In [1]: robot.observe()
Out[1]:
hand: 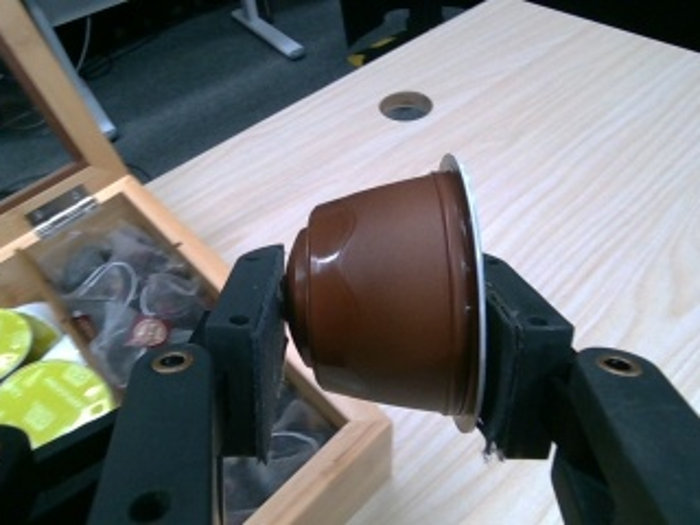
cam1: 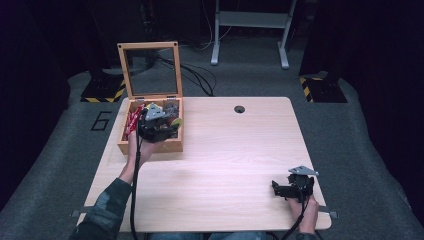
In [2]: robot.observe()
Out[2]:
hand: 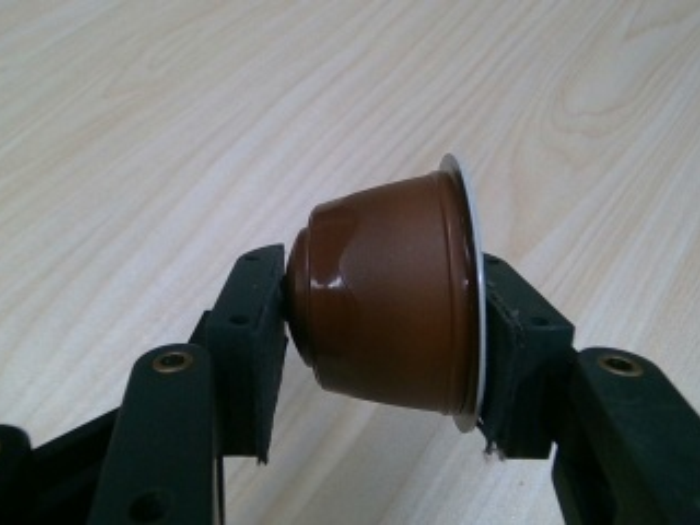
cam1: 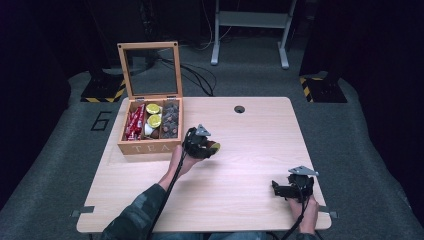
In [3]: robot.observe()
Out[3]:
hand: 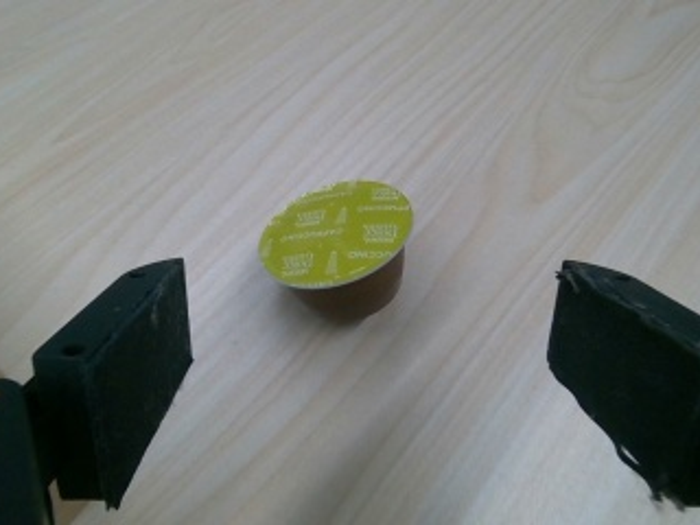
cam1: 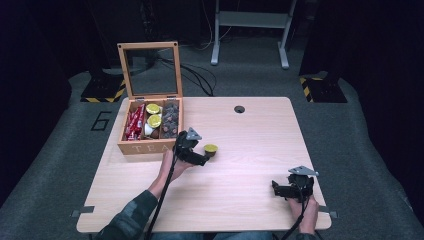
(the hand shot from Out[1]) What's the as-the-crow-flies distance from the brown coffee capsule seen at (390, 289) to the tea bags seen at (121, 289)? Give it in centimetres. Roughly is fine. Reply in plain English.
They're about 22 cm apart.
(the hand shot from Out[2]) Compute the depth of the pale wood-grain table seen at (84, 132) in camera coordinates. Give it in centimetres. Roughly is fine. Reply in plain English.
21 cm from the camera.
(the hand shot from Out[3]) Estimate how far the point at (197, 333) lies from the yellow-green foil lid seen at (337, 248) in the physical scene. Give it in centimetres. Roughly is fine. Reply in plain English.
roughly 7 cm
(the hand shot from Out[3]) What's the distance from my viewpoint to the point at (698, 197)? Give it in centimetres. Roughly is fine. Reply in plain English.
Close to 22 cm.
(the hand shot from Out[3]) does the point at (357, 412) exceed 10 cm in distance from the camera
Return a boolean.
true
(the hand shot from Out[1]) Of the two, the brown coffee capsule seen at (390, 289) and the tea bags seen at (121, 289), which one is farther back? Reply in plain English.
The tea bags is further away.
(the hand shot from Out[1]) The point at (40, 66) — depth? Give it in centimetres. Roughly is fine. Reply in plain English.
Estimated at 26 cm.
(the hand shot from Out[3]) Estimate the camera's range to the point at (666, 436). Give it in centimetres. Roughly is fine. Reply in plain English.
7 cm or so.
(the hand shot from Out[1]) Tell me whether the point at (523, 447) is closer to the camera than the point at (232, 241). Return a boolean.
true
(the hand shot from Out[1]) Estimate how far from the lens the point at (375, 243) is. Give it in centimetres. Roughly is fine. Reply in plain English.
9 cm.
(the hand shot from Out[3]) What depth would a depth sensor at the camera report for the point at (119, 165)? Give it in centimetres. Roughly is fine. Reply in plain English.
I'd estimate 21 cm.
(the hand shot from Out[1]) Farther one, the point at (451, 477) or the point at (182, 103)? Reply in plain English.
I think the point at (182, 103).
